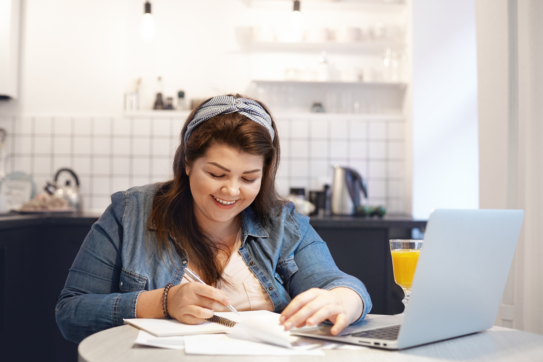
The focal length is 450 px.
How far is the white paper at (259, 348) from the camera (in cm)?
70.1
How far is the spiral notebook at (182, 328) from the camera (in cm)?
83.3
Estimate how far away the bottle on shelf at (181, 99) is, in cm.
306.4
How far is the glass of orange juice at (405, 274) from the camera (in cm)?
96.5
